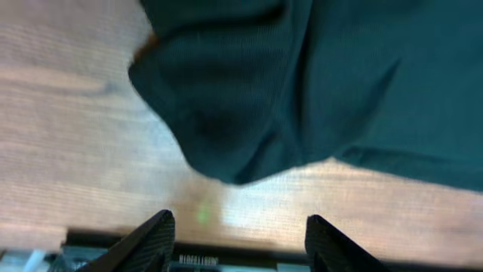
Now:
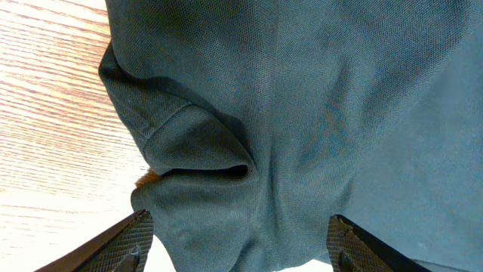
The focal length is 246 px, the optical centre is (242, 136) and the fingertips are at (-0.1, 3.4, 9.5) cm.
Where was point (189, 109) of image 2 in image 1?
out of view
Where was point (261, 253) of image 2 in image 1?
[281, 147]
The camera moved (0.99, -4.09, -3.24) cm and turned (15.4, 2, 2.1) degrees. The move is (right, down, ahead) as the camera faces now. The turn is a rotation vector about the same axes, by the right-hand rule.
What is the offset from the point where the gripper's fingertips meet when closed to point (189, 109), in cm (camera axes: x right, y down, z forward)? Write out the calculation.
In image 1: out of view, so can't triangulate
Estimated depth ≈ 16.0 cm
Right of the camera = (x − centre x) × depth ÷ focal length = (189 − 242) × 16.0 ÷ 246 = -3.4 cm
Down from the camera = (y − centre y) × depth ÷ focal length = (109 − 136) × 16.0 ÷ 246 = -1.8 cm
From the fingertips = (right, down, depth) − fingertips = (-3.4, -1.8, 16.0) − (-0.1, 3.4, 9.5) = (-3.3, -5.2, 6.5) cm
Between the fingers? no
